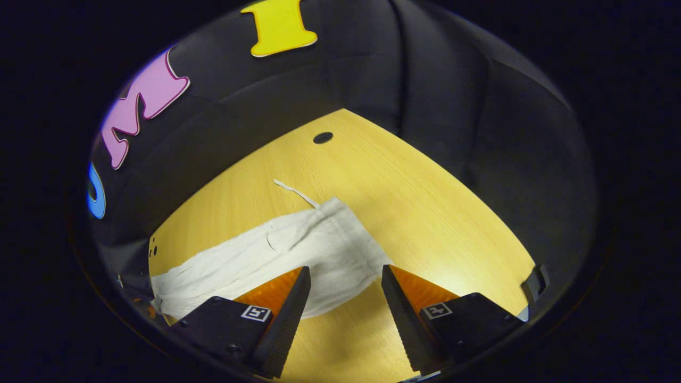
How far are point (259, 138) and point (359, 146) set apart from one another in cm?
29.2

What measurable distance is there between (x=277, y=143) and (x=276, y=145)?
0.011m

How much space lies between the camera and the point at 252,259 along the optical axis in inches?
9.22

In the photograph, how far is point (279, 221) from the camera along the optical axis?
10.75 inches

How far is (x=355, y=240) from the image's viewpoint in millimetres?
223

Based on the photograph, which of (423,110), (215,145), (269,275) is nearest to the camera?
(269,275)

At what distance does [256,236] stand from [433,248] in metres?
0.279

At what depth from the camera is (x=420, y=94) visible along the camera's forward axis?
0.383m

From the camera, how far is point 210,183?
1.388ft

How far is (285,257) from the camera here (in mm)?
228

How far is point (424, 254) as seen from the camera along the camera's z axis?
18.6 centimetres

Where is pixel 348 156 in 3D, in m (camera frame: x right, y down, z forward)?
(0.013, -0.091, 0.336)

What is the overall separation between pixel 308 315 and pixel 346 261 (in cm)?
10.4

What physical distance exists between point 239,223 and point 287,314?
29.2cm

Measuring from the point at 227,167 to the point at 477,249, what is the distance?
2.068 feet

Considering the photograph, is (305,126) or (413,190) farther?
(305,126)

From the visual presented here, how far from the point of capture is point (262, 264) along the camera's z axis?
0.745 feet

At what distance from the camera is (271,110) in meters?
0.369

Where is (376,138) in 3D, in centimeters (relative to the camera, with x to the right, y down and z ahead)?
(7.9, -14.6, 35.5)

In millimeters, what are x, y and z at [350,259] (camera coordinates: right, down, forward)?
(11, 94, 208)

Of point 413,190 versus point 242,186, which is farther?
point 242,186

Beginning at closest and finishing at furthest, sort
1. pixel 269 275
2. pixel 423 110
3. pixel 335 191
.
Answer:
pixel 269 275, pixel 335 191, pixel 423 110
